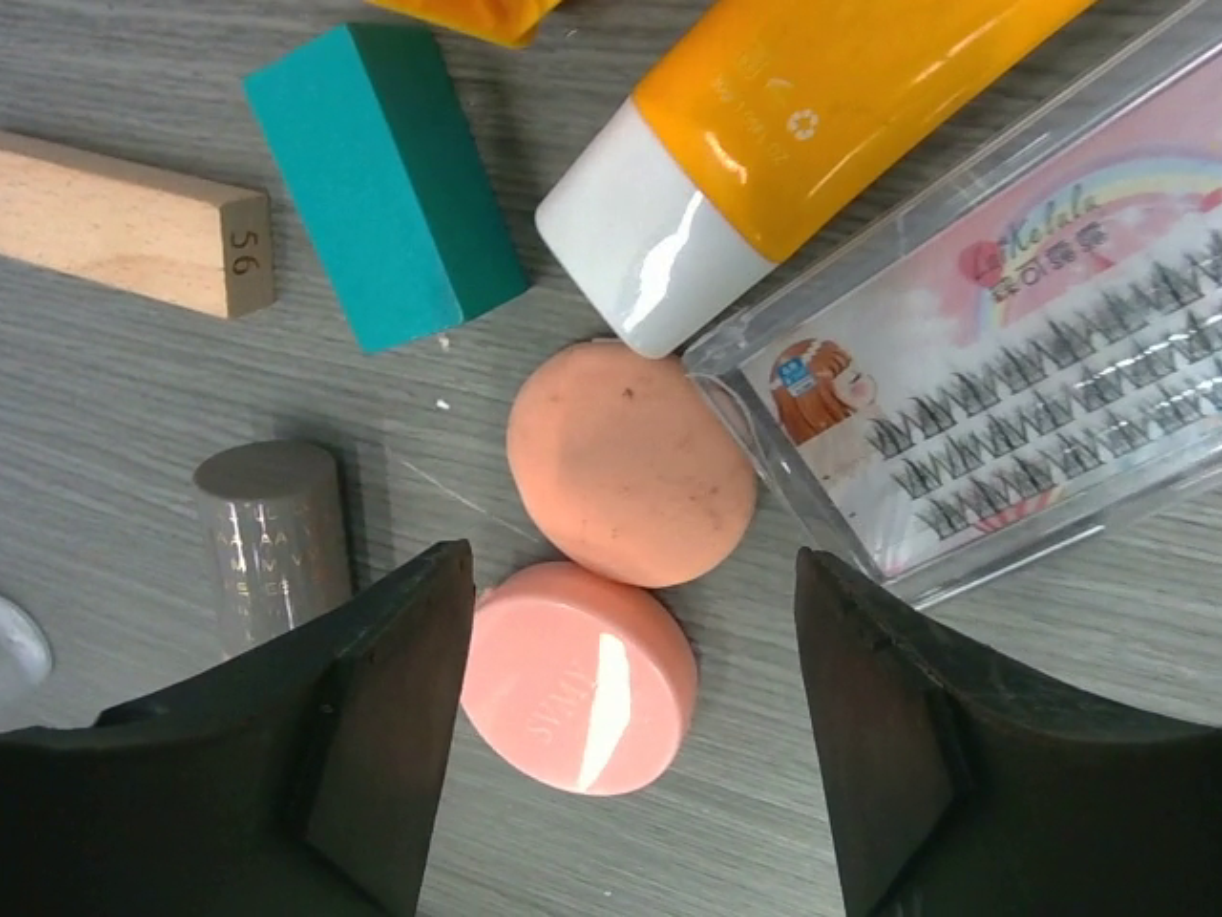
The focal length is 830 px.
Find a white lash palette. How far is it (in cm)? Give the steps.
Position in the image: (1070, 342)
Endpoints: (1039, 115), (1205, 480)
Apparent size = sqrt((1205 - 1039)^2 + (480 - 115)^2) = 401 px
True size ≈ 6.6 cm
Distance = focal length * true size / apparent size = 830 * 6.6 / 401 = 13.7 cm
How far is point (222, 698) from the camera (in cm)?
7.7
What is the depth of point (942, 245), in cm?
13.3
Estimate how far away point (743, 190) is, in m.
0.122
